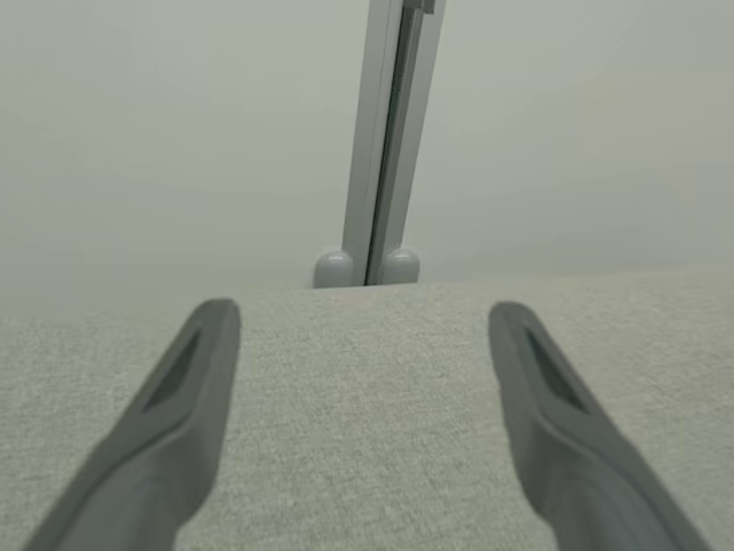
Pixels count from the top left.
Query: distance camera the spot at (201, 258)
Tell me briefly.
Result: Roughly 616 millimeters from the viewpoint.
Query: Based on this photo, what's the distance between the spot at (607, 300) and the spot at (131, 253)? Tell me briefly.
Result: Looks like 418 millimeters.
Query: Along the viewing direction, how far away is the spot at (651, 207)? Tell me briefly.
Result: Close to 735 millimeters.
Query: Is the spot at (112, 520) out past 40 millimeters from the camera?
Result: Yep
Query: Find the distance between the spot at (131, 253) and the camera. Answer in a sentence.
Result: The spot at (131, 253) sits about 595 millimeters away.
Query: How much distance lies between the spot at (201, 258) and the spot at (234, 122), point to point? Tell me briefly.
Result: About 134 millimeters.
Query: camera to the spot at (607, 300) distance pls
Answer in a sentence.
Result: I'd say 361 millimeters.
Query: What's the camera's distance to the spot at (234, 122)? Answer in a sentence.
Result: It's roughly 562 millimeters from the lens.
